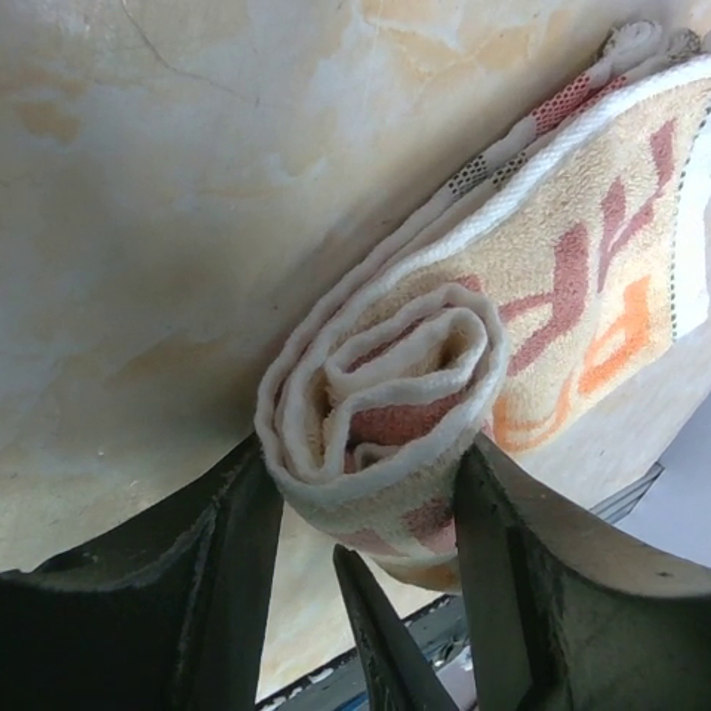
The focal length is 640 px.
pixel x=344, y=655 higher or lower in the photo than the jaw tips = lower
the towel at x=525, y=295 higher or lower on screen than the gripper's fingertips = higher
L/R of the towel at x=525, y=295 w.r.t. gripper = right
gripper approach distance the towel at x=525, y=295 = 27 millimetres
